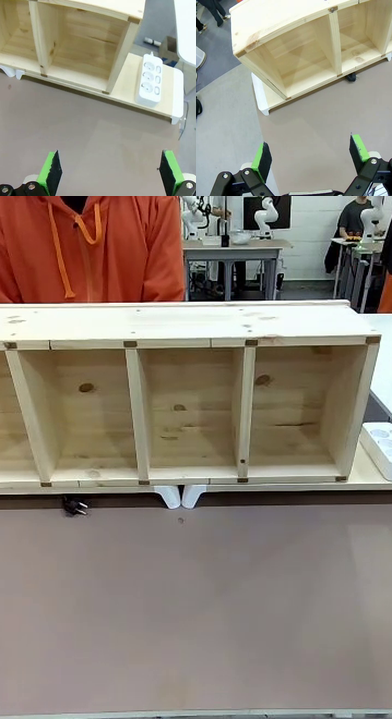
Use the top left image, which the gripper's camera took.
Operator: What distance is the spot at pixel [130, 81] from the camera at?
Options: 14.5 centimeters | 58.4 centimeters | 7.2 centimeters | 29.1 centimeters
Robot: 58.4 centimeters
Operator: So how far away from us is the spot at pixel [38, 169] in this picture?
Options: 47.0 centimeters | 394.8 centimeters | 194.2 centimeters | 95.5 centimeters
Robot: 47.0 centimeters
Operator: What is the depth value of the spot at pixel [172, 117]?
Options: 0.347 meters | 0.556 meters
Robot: 0.556 meters
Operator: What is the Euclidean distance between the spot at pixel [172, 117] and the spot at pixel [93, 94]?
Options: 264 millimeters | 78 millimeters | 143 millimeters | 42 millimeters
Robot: 264 millimeters
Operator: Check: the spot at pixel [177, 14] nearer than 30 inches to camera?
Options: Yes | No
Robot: No
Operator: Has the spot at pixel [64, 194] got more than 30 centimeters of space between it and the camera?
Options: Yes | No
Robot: Yes
